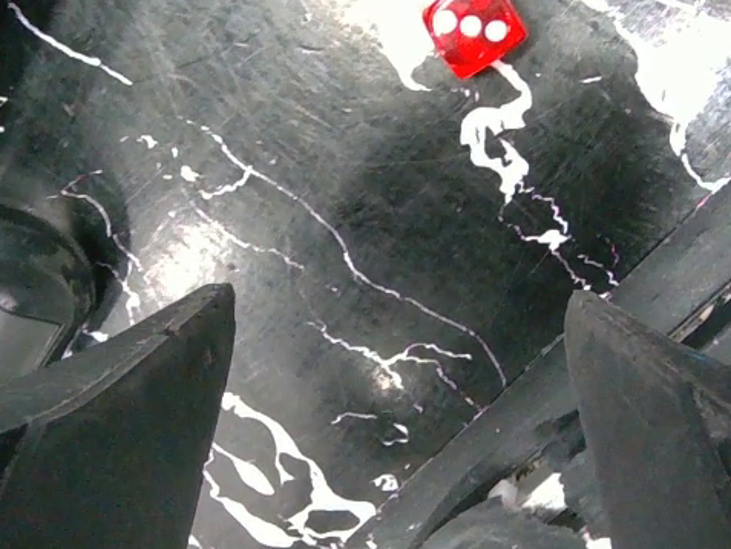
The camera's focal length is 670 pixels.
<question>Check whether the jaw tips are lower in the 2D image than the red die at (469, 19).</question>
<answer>Yes.</answer>
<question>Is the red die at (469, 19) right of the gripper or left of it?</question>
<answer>Horizontally, the red die at (469, 19) is offset from the gripper to the right.</answer>
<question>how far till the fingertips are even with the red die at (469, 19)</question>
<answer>The forward distance from the fingertips along the gripper's pointing direction to the red die at (469, 19) is 0.038 m.</answer>
